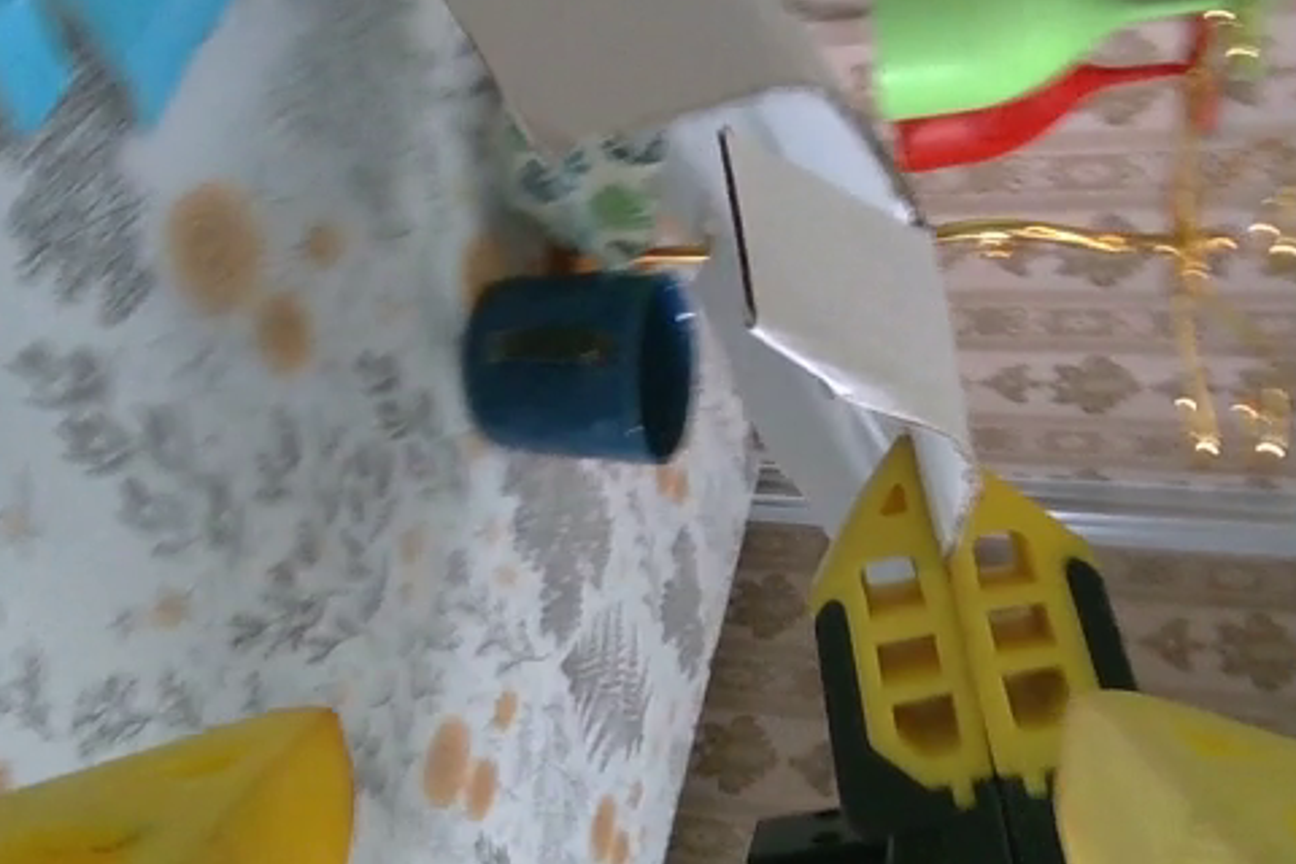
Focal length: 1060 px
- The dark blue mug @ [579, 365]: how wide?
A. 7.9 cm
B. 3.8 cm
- A.
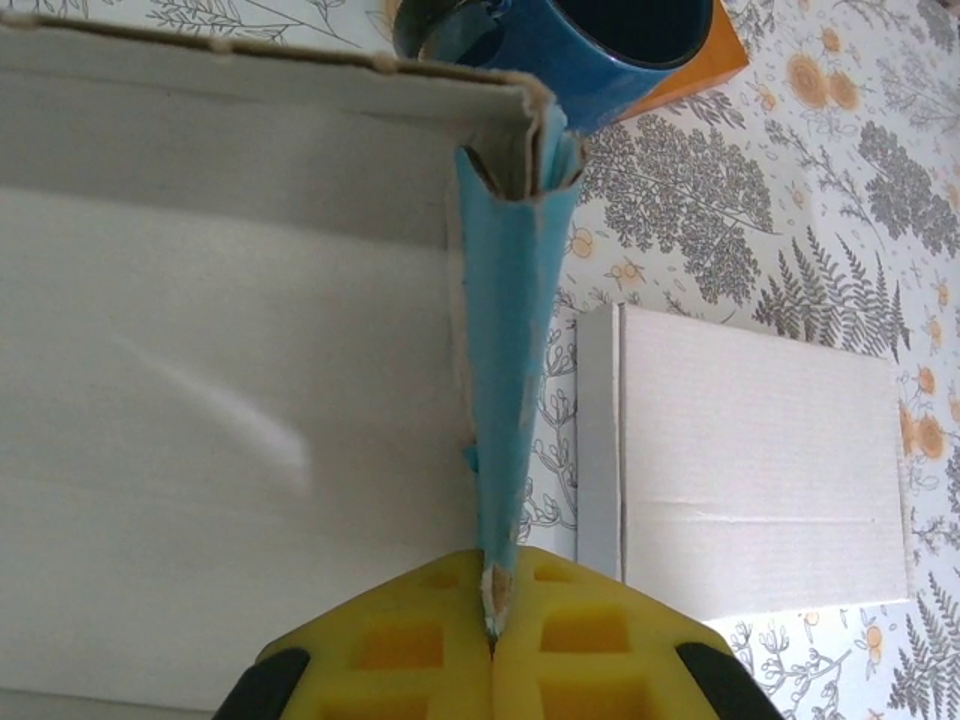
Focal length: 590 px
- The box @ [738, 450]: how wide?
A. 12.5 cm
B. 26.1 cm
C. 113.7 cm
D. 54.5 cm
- A.
